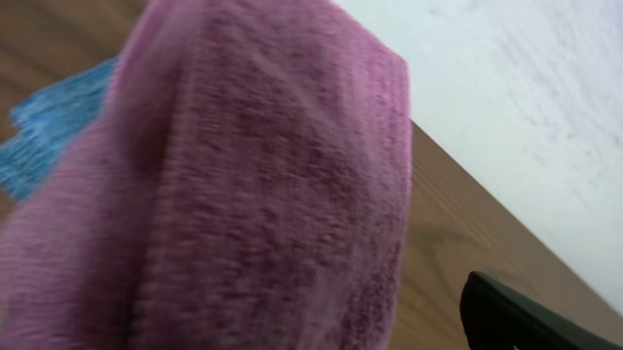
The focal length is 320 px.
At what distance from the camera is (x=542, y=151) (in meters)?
0.315

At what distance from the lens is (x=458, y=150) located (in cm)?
34.5

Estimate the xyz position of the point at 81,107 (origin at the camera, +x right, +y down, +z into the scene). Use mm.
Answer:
(-105, -31, 141)

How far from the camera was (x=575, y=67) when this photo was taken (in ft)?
0.805

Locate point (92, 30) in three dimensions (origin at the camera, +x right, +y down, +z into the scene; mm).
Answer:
(-114, -75, 162)

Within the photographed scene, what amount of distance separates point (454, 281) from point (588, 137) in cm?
18.3

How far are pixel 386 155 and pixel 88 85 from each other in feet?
0.472

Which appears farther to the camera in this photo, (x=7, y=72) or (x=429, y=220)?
(x=429, y=220)

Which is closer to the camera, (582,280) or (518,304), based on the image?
(518,304)

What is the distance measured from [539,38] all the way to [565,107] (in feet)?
0.246

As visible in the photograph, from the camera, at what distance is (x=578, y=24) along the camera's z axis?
8.78 inches

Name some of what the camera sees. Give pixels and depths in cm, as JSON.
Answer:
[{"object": "blue cloth", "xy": [44, 131], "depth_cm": 13.5}]

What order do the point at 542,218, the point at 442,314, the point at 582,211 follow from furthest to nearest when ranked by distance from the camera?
the point at 542,218
the point at 582,211
the point at 442,314

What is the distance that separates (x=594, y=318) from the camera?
43.8 cm

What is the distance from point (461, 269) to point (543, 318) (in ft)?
0.820

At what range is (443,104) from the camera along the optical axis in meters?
0.308

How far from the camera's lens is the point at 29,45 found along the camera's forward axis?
0.145 metres

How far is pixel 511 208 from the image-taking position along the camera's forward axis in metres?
0.383
